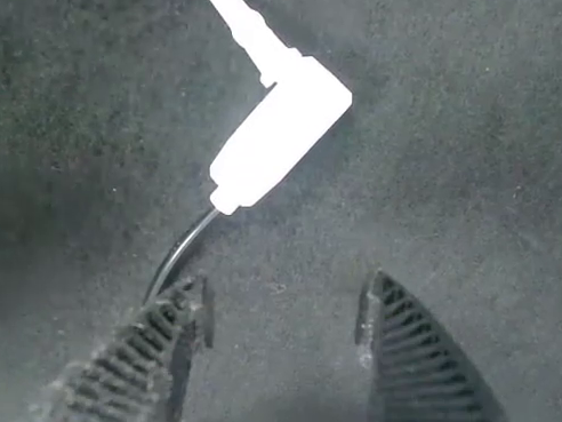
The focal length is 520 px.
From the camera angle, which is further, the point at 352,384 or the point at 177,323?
the point at 352,384

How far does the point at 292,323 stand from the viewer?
0.207m

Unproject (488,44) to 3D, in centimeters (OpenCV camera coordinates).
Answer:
(6.9, -5.6, 18.1)

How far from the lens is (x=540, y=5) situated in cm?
17.9

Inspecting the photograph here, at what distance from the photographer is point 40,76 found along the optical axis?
0.176m

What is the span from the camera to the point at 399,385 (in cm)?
9.3

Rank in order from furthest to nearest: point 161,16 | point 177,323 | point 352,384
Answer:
point 352,384
point 161,16
point 177,323

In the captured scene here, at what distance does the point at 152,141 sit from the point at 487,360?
159 mm

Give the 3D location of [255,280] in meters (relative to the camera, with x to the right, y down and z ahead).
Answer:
(-0.010, 0.027, 0.201)

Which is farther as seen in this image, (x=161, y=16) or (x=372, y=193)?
(x=372, y=193)

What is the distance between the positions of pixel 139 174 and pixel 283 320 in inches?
3.16

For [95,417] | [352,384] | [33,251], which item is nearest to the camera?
[95,417]

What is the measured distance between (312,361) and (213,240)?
66 mm

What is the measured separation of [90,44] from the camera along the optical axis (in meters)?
0.174

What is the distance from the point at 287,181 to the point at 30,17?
104 millimetres

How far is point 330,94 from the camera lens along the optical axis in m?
0.159

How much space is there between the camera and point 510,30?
181 millimetres

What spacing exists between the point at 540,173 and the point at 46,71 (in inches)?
7.04

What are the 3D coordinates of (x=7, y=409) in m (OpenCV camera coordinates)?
(-0.117, 0.085, 0.214)

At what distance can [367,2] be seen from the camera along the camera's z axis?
17.6 cm

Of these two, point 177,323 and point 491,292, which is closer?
point 177,323

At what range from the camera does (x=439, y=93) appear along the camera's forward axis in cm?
18.5

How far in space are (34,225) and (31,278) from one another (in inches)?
0.86
